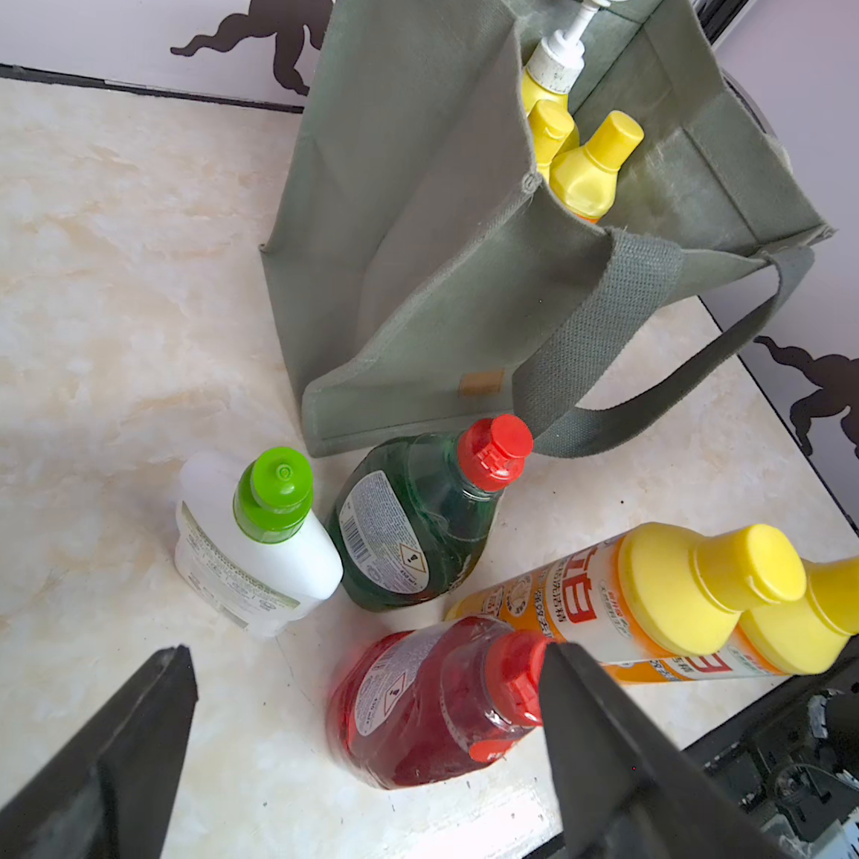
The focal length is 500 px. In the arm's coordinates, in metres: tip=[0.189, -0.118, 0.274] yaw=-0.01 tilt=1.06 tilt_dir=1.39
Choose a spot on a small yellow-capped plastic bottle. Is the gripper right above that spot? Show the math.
Small yellow-capped plastic bottle: at (583, 169)
Going straight down, the gripper lands at: (236, 717)
Offset right in the picture ≈ 0.177 m
Offset up in the picture ≈ 0.300 m
Picture right, in the arm's axes = (cos(yaw), sin(yaw)) = (cos(-0.01), sin(-0.01)) = (1.000, -0.010)
Picture up, in the arm's axes = (-sin(yaw), cos(yaw)) = (0.010, 1.000)
Move = offset right * picture right + offset up * picture up = 0.177 * (1.000, -0.010) + 0.300 * (0.010, 1.000) = (0.180, 0.298) m
Target = tip + move = (0.189, -0.118) + (0.180, 0.298) = (0.369, 0.180) m
Distance to move = sqrt(0.180^2 + 0.298^2) = 0.348 m
Lined up (within 0.02 m)? 0.348 >= 0.02, so no
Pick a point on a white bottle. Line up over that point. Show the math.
White bottle: at (256, 553)
Going straight down, the gripper lands at: (236, 717)
Offset right in the picture ≈ -0.013 m (measured in the arm's xy plane; from this camera angle, the point appears right of the landing spot)
Offset up in the picture ≈ 0.050 m
Picture right, in the arm's axes = (cos(yaw), sin(yaw)) = (cos(-0.01), sin(-0.01)) = (1.000, -0.010)
Picture up, in the arm's axes = (-sin(yaw), cos(yaw)) = (0.010, 1.000)
Move = offset right * picture right + offset up * picture up = -0.013 * (1.000, -0.010) + 0.050 * (0.010, 1.000) = (-0.012, 0.050) m
Target = tip + move = (0.189, -0.118) + (-0.012, 0.050) = (0.177, -0.068) m
Distance to move = sqrt((-0.012)^2 + 0.050^2) = 0.051 m
Lined up before moving (within 0.02 m)? 0.051 >= 0.02, so no
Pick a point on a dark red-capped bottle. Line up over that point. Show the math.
Dark red-capped bottle: at (414, 510)
Going straight down, the gripper lands at: (236, 717)
Offset right in the picture ≈ 0.067 m
Offset up in the picture ≈ 0.084 m
Picture right, in the arm's axes = (cos(yaw), sin(yaw)) = (cos(-0.01), sin(-0.01)) = (1.000, -0.010)
Picture up, in the arm's axes = (-sin(yaw), cos(yaw)) = (0.010, 1.000)
Move = offset right * picture right + offset up * picture up = 0.067 * (1.000, -0.010) + 0.084 * (0.010, 1.000) = (0.068, 0.083) m
Target = tip + move = (0.189, -0.118) + (0.068, 0.083) = (0.257, -0.035) m
Distance to move = sqrt(0.068^2 + 0.083^2) = 0.107 m
Lined up before moving (within 0.02 m)? 0.107 >= 0.02, so no
